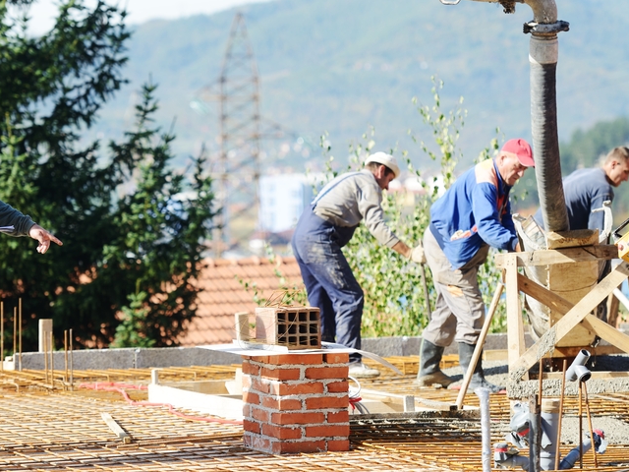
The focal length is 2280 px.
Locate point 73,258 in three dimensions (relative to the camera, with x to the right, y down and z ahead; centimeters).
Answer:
(-290, 27, 2740)

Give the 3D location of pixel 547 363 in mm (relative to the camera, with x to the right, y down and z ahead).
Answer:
(1563, 852, 15299)

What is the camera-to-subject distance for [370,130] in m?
24.4

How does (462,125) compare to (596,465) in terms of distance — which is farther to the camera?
(462,125)

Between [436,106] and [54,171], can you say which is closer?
[436,106]

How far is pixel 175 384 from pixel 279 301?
3.41 m

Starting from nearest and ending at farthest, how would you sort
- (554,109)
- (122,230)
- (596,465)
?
(596,465)
(554,109)
(122,230)

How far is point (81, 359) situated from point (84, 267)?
8068mm

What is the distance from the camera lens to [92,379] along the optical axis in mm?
17652

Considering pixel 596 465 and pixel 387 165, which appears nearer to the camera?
pixel 596 465

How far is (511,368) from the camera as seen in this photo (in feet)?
40.6

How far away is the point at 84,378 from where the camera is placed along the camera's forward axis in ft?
57.9

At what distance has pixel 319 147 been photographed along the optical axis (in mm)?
26165

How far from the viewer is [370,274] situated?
23.9m

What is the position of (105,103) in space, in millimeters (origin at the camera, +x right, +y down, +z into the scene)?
(-2709, -1715, 29537)

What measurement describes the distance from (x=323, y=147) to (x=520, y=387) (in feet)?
38.0

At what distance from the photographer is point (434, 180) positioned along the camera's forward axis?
22.8 meters

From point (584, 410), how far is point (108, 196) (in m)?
15.7

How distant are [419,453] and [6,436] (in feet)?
8.20

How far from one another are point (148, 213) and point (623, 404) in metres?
13.8

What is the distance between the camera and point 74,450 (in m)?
11.0

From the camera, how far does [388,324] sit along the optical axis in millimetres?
24269

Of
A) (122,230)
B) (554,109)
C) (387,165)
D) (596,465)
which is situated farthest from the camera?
(122,230)
